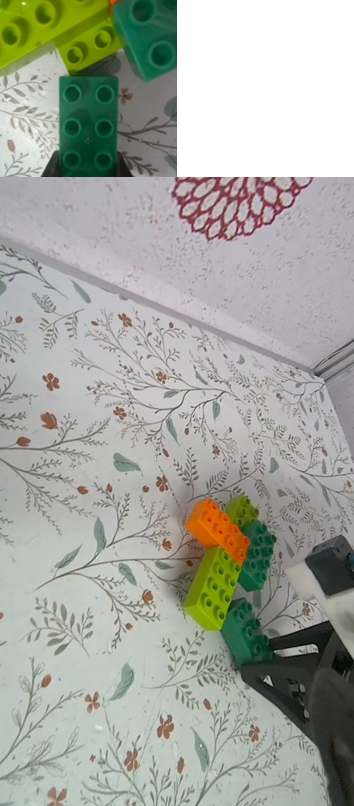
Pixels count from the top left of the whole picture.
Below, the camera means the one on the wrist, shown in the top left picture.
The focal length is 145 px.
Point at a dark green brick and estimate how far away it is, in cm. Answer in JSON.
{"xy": [88, 122], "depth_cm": 7.7}
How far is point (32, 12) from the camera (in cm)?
6.4
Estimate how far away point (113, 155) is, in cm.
7.7
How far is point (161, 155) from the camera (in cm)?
10.1
